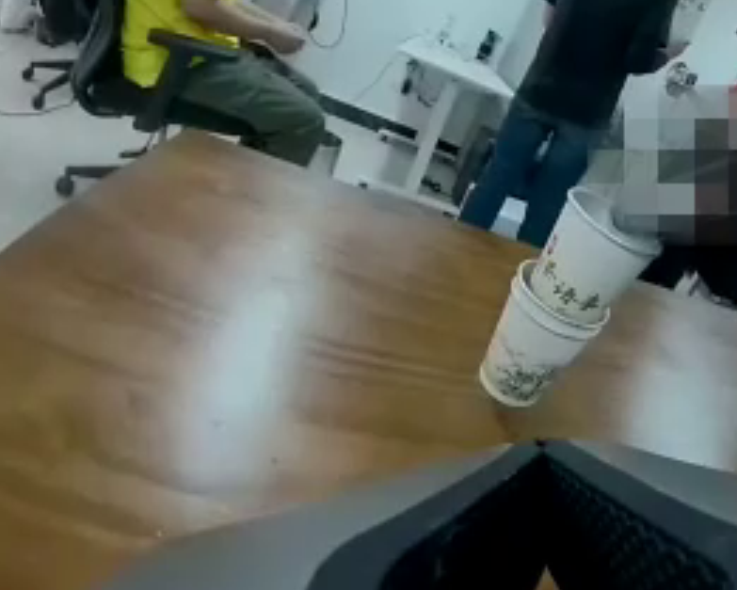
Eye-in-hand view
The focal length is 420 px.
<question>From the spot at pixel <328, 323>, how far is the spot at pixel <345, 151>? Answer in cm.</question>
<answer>~238.6 cm</answer>
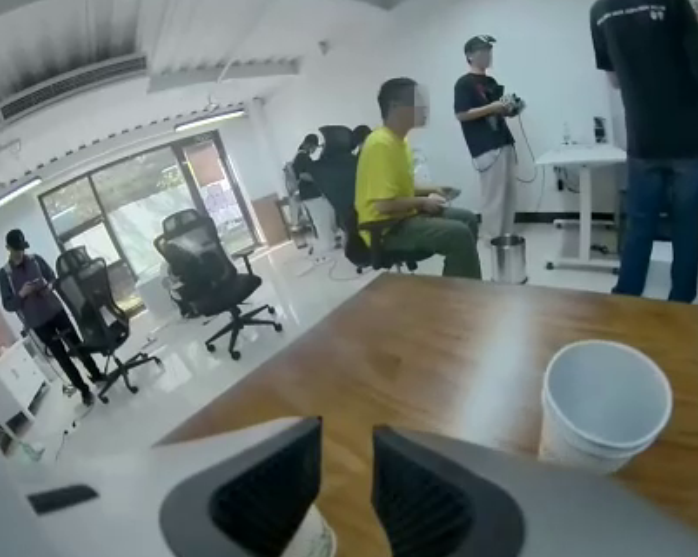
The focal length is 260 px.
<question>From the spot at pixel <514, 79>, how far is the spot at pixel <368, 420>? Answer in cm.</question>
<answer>~303.1 cm</answer>
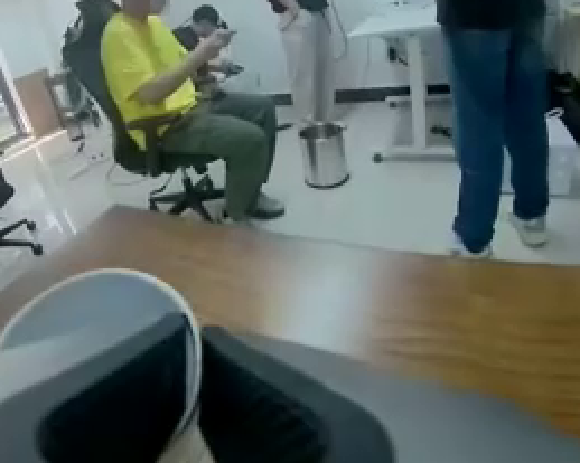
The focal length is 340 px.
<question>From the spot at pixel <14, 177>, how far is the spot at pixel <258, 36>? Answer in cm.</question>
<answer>~293.4 cm</answer>
